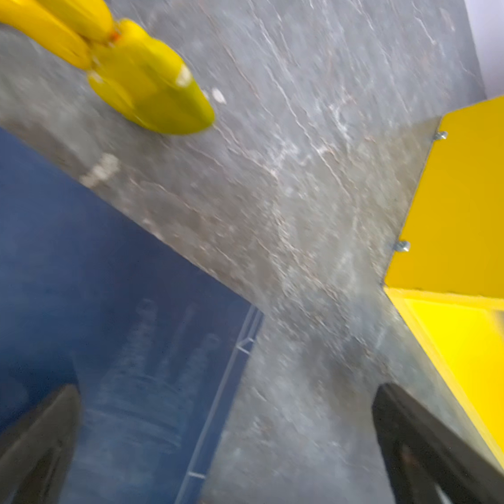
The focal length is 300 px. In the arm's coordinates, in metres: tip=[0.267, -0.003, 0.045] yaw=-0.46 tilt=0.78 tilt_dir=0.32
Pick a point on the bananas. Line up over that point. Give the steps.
Bananas: pixel (147, 86)
Spot straight below the gripper: (177, 377)
Offset right in the picture ≈ -0.018 m
Offset up in the picture ≈ 0.096 m
Picture right, in the arm's axes = (cos(yaw), sin(yaw)) = (cos(-0.46), sin(-0.46)) = (0.896, -0.444)
Picture up, in the arm's axes = (-sin(yaw), cos(yaw)) = (0.444, 0.896)
Move = offset right · picture right + offset up · picture up = -0.018 · (0.896, -0.444) + 0.096 · (0.444, 0.896) = (0.026, 0.094) m
Target = tip + move = (0.267, -0.003) + (0.026, 0.094) = (0.293, 0.091) m
Length of the move = √(0.026² + 0.094²) = 0.098 m
Lined up to begin with (within 0.02 m)? 0.098 ≥ 0.02, so no
